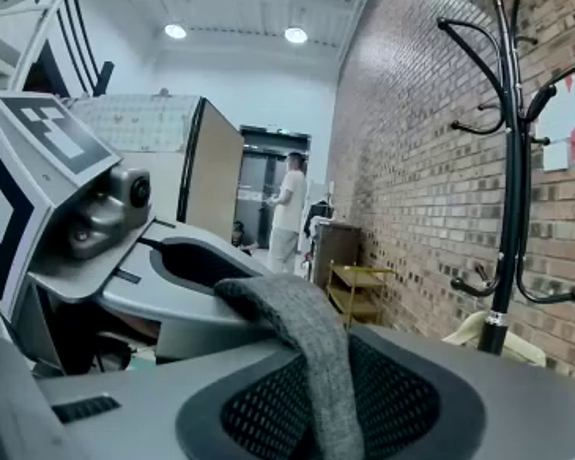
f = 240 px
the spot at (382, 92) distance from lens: 6.8 feet
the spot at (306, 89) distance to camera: 16.7 feet
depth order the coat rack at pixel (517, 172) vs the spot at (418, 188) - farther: the spot at (418, 188)
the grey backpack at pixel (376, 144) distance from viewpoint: grey backpack not visible
